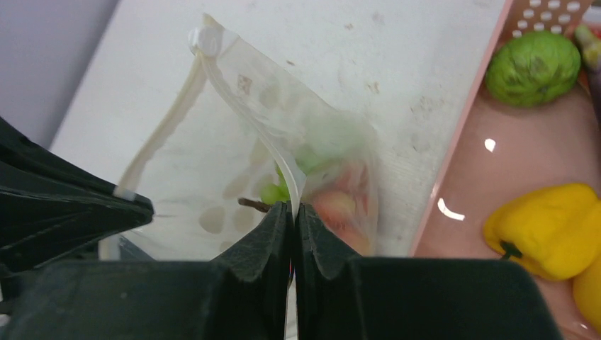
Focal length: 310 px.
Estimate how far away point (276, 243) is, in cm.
9.1
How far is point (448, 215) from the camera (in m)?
0.34
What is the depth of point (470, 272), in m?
0.03
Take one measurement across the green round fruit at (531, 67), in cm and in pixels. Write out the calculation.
Physical span ≈ 6.9 cm
Edges: (516, 37), (548, 101)
Span in the image = √((548 - 516)² + (101 - 37)²) = 72 px
